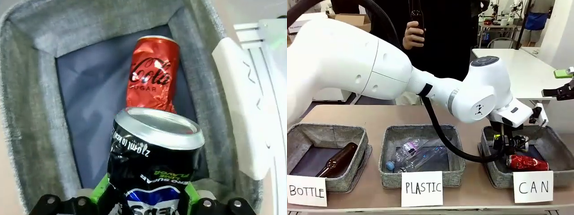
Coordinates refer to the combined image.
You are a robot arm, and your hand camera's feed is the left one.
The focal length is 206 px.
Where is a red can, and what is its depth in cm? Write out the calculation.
Location: (151, 72)
Edge pixels: (130, 70), (175, 75)
Size in the image = sqrt((175 - 130)**2 + (75 - 70)**2) = 45 px
Physical size ~ 4.9 cm
Distance from the camera = focal length * physical size / size in the image = 206 * 4.9 / 45 = 22.4 cm
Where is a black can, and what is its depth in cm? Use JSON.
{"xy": [154, 163], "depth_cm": 10.5}
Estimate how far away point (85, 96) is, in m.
0.268
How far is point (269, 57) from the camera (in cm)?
35.0
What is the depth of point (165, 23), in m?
0.245
